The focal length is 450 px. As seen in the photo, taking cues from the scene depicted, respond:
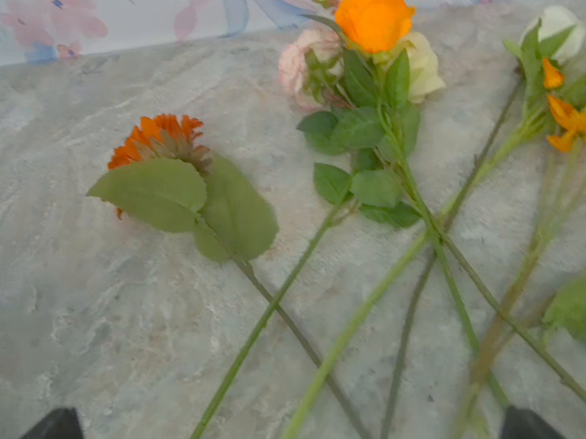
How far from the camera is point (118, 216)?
44.8 centimetres

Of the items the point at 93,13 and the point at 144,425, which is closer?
the point at 144,425

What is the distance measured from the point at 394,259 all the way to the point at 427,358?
0.07m

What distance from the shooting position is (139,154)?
0.39m

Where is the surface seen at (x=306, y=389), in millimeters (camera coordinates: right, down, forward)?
(9, 108, 327)

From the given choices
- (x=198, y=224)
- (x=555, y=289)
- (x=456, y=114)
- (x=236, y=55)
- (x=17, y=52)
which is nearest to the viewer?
(x=555, y=289)

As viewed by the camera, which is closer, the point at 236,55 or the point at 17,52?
the point at 236,55

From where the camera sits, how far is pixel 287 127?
472 mm

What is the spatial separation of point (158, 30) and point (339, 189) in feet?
1.17

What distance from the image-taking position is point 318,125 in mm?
437

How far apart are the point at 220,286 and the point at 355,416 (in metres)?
0.14

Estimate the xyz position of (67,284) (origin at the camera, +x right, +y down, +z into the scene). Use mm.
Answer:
(-203, 52, 416)

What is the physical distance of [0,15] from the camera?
23.40 inches

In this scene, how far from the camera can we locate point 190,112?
20.30 inches

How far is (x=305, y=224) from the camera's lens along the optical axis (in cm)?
40.1

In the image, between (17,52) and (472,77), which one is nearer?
(472,77)

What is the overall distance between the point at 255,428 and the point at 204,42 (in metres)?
0.45

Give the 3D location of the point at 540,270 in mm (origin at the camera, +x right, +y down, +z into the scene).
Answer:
(183, 34, 340)

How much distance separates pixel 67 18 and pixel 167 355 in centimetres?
46.5

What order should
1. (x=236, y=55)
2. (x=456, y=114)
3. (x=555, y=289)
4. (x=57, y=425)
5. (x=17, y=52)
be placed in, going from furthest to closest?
(x=17, y=52) > (x=236, y=55) > (x=456, y=114) > (x=555, y=289) > (x=57, y=425)

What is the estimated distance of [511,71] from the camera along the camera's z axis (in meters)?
0.46

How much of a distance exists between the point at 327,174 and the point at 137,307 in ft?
0.65

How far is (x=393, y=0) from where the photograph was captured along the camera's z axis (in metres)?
0.40
